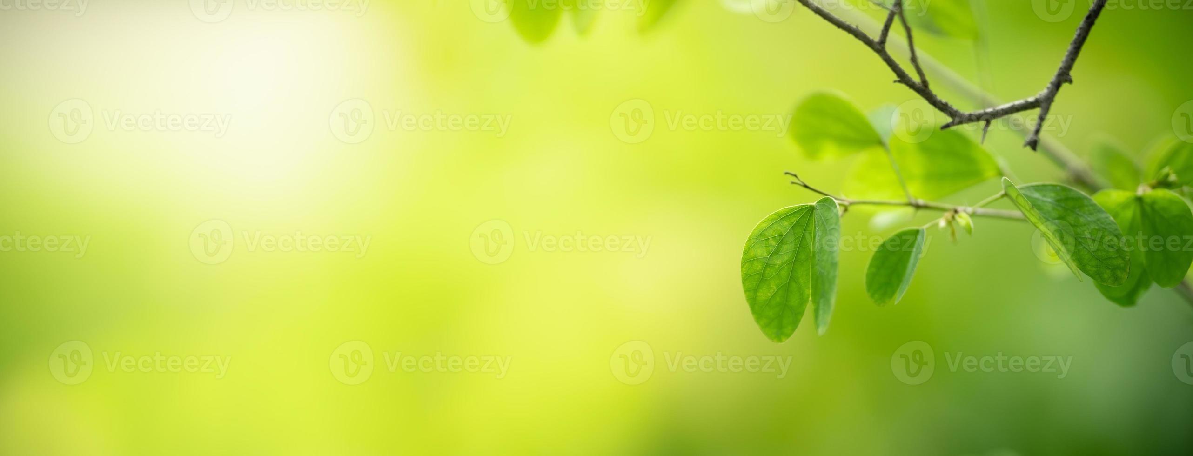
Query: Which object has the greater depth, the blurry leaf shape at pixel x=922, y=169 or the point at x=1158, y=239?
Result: The blurry leaf shape at pixel x=922, y=169 is more distant.
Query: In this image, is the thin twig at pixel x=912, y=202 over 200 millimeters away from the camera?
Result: No
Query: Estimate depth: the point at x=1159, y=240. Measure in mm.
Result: The camera is 143 millimeters from the point at x=1159, y=240.
